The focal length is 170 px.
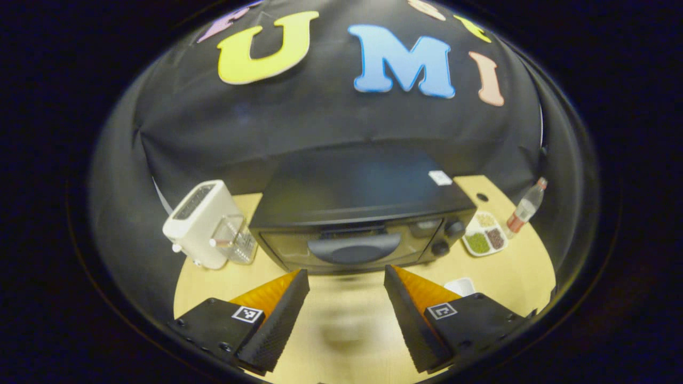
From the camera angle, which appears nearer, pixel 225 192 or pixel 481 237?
pixel 481 237

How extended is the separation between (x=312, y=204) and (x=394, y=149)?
0.779 ft

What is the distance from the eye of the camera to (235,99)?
1.127 ft

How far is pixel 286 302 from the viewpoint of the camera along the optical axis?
8.5 cm

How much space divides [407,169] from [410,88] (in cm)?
33.2

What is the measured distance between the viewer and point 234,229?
0.33 m

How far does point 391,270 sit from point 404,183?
14.7 centimetres

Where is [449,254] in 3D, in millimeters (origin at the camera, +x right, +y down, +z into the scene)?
(237, 146, 299)

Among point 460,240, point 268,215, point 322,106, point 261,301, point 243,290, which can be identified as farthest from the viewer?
point 322,106

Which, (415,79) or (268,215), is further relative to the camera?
(415,79)

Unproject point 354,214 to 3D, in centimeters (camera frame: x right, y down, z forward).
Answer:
(1.5, 2.3, 19.2)

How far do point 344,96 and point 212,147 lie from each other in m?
0.47

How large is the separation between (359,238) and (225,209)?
1.173ft

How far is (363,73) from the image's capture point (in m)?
0.34

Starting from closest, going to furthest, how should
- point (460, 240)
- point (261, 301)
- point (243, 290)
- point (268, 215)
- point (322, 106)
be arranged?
point (261, 301) → point (268, 215) → point (243, 290) → point (460, 240) → point (322, 106)

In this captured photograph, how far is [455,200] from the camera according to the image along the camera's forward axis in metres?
0.19

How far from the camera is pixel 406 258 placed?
0.26 meters

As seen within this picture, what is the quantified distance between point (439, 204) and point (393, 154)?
166 millimetres

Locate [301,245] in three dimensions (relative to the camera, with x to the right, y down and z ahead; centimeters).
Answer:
(-5.3, 7.3, 21.2)

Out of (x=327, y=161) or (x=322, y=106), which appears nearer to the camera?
(x=327, y=161)

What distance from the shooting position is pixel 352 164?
0.959 feet

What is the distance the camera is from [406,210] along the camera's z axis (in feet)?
0.61

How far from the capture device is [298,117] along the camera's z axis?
421mm
